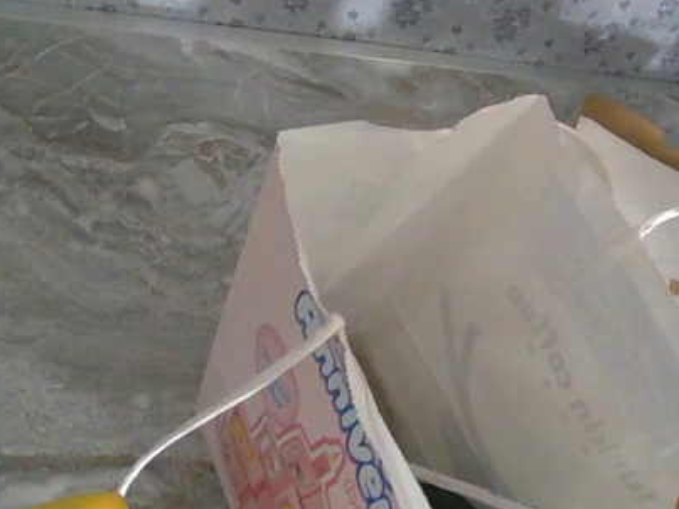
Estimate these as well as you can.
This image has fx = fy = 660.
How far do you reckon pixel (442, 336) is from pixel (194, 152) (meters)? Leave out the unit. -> 0.29
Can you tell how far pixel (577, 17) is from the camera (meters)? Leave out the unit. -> 0.71
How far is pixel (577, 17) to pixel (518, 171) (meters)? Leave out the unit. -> 0.53
